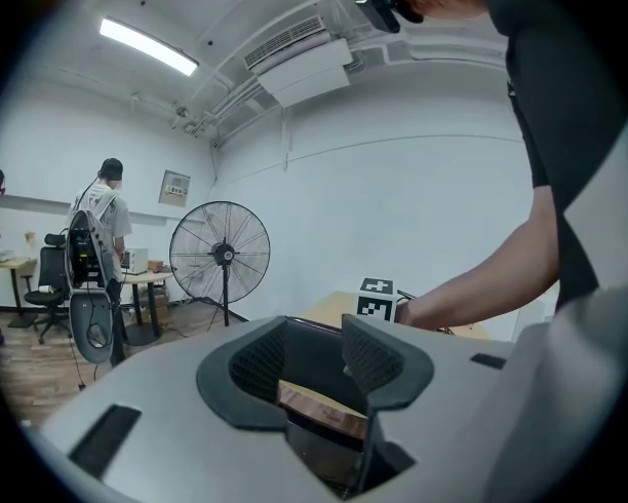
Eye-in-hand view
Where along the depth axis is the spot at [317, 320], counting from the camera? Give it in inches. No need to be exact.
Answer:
32 in.
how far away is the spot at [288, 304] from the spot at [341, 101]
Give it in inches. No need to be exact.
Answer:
100 in.
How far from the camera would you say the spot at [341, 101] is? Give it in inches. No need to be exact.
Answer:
55 in.
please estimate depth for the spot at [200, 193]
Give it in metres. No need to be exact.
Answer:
2.46 m.
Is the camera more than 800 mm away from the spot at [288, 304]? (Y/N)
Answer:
Y.
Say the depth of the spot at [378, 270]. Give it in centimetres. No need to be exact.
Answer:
127 cm.
